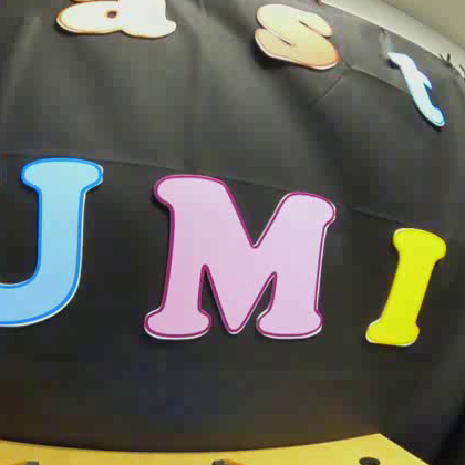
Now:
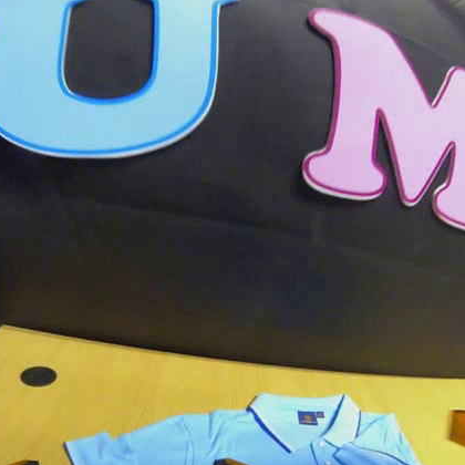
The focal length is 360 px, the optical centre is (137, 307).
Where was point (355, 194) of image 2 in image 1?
[186, 335]
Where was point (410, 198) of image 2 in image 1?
[233, 329]
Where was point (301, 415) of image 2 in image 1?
out of view
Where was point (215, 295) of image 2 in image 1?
[96, 408]
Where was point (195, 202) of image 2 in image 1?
[72, 350]
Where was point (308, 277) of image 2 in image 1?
[161, 391]
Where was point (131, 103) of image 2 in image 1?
[25, 287]
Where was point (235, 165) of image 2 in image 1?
[96, 324]
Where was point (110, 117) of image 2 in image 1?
[12, 297]
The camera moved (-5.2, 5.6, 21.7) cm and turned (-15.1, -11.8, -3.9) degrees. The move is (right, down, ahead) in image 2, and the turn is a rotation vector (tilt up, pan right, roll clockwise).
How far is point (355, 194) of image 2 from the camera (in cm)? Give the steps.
Match in image 1: (186, 335)
Lens distortion: too large to triangulate
Estimated depth ≈ 35.0 cm
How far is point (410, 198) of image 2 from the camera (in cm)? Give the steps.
Match in image 1: (233, 329)
Lens distortion: too large to triangulate
Estimated depth ≈ 33.8 cm
